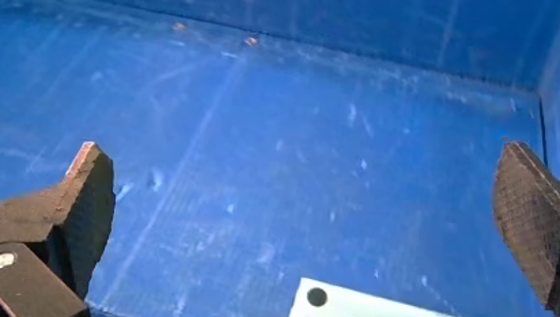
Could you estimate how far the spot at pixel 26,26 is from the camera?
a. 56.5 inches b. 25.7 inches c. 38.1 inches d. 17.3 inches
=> d
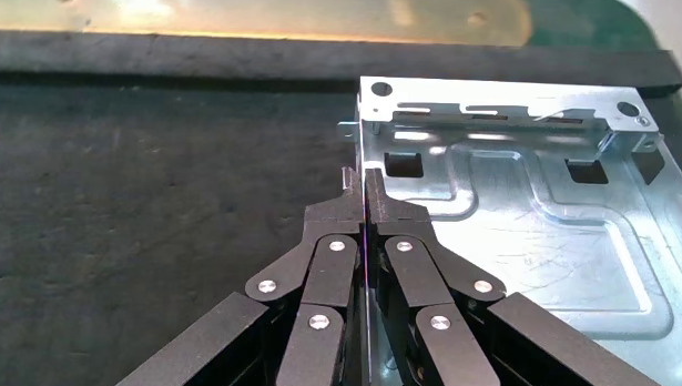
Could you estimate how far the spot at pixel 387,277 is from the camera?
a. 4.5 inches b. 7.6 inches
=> a
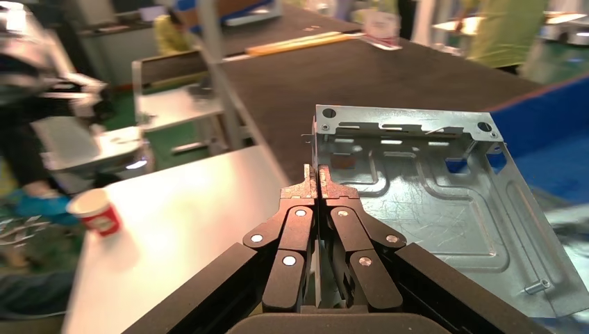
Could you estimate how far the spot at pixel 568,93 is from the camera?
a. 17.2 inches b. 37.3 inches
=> a
